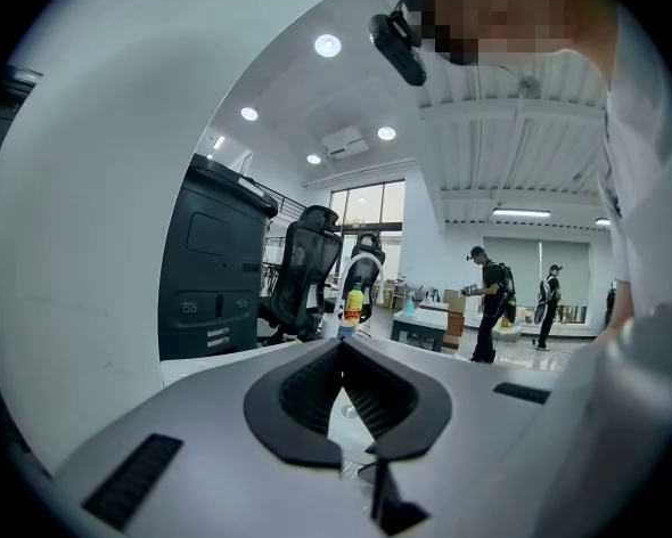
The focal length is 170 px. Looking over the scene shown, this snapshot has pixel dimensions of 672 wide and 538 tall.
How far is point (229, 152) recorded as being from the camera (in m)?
4.629

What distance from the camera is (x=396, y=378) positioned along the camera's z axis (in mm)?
66

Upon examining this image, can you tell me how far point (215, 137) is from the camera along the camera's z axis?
4.030 meters

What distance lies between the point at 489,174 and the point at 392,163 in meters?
3.499

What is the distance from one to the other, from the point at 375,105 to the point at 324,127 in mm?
1685

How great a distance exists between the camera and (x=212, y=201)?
1.617 feet

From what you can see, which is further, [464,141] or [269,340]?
[464,141]

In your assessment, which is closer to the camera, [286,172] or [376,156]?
[376,156]

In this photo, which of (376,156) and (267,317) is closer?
(267,317)

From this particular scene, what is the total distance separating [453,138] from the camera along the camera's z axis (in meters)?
1.579

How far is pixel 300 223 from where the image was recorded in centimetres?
96.8

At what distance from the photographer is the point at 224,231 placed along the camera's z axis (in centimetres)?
55.9

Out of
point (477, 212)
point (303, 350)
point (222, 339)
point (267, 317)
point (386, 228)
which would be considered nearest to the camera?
point (303, 350)

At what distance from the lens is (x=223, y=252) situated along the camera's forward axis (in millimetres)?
567

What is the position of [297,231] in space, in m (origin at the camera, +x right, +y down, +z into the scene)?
(-0.220, -0.212, 0.959)

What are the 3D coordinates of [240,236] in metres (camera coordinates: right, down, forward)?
(-0.383, -0.127, 0.634)

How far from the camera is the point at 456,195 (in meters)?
2.725

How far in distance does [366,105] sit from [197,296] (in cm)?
489.8

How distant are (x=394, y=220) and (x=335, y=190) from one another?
312.5 centimetres

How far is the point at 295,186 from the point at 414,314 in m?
7.013

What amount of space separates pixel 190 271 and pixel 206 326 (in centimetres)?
20.4

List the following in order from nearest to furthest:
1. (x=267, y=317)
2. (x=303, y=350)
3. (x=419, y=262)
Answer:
(x=303, y=350) < (x=267, y=317) < (x=419, y=262)

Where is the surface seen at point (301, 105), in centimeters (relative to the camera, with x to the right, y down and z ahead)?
(-94.0, -422.2, 332.9)
